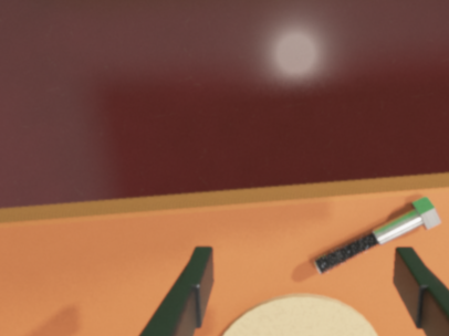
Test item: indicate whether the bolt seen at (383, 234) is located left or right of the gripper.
right
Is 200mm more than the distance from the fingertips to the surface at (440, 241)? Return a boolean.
True
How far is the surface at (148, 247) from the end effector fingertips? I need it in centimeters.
11.1
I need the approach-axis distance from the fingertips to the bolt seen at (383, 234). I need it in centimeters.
6.6
